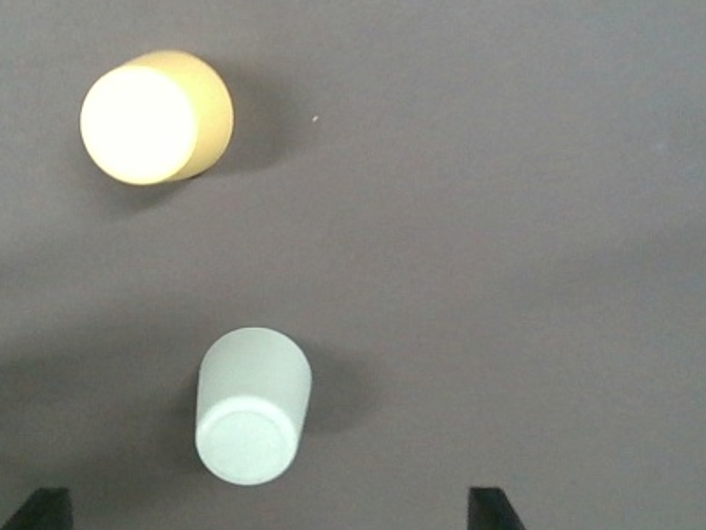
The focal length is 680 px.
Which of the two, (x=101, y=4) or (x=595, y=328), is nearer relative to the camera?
(x=101, y=4)

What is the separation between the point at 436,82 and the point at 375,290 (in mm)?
135

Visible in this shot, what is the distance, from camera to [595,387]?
0.481m

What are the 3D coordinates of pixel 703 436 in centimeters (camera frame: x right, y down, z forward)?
(25.1, 12.3, 50.0)

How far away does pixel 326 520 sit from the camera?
1.606ft

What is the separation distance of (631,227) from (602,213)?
0.023m

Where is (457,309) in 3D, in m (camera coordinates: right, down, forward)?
(0.068, 0.030, 0.454)

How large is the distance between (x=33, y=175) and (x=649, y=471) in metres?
0.472

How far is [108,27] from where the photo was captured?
0.384 metres

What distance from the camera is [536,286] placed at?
455 mm

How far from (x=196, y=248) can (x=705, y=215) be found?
329 mm

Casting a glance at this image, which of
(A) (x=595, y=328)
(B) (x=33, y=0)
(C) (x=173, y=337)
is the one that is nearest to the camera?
(B) (x=33, y=0)

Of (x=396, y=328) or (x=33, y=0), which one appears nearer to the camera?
(x=33, y=0)

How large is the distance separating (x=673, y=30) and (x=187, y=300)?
34.2 cm

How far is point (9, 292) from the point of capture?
420 mm

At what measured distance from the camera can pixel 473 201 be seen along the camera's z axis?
1.426 feet

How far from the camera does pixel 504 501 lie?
14.1 cm

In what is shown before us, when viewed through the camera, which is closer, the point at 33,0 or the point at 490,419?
the point at 33,0

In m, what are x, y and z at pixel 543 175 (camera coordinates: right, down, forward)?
(0.119, -0.056, 0.435)

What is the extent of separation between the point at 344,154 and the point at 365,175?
0.061 ft

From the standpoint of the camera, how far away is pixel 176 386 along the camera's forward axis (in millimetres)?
449

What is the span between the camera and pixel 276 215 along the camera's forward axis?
424 mm

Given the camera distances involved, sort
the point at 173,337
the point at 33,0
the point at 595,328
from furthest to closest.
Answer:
the point at 595,328 > the point at 173,337 > the point at 33,0
